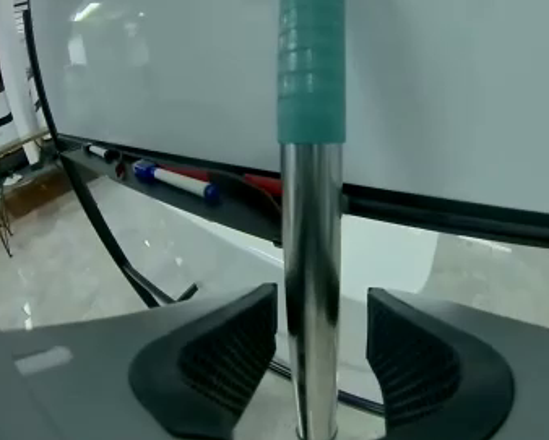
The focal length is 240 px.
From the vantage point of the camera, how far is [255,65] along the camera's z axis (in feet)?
0.35

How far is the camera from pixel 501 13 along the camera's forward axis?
3.9 centimetres

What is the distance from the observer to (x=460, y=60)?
5.8 cm

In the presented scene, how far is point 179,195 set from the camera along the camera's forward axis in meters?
0.17

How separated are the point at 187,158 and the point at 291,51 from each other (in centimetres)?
13.2

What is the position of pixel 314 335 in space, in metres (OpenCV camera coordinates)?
(0.014, 0.045, 0.092)

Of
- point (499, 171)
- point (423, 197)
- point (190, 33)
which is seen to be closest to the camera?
point (499, 171)

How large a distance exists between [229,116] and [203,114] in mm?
24

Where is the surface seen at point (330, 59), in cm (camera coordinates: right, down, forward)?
(1.7, -5.3, 6.8)

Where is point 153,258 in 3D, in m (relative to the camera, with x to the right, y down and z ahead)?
(-0.705, 0.242, 1.434)

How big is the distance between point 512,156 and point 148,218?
1920mm

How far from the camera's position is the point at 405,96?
0.255 ft

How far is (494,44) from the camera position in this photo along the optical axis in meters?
0.05

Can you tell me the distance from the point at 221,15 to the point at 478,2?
0.389 feet

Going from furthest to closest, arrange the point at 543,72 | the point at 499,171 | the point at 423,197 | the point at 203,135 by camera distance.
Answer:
the point at 203,135
the point at 423,197
the point at 499,171
the point at 543,72

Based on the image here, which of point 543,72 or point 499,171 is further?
point 499,171

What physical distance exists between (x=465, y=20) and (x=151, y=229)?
71.05 inches

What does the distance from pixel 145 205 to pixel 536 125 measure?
208.4cm

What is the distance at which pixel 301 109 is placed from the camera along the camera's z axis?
7.3 centimetres

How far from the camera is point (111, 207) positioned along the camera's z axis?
195.0cm

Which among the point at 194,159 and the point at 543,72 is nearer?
the point at 543,72

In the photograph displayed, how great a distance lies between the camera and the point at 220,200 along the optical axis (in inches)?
6.04

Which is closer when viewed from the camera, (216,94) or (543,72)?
(543,72)
